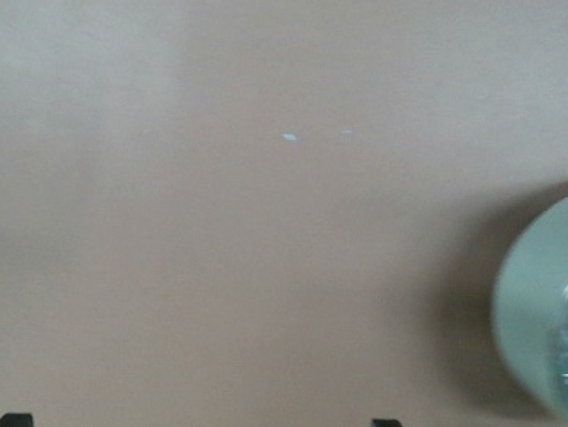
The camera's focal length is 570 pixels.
How long would a straight line from point 561,228 to the pot at pixel 536,301 be?
0.071 m
Distance between point 526,279 and point 343,246 please
0.172 m
Depth reading at point 526,279?
0.534 m
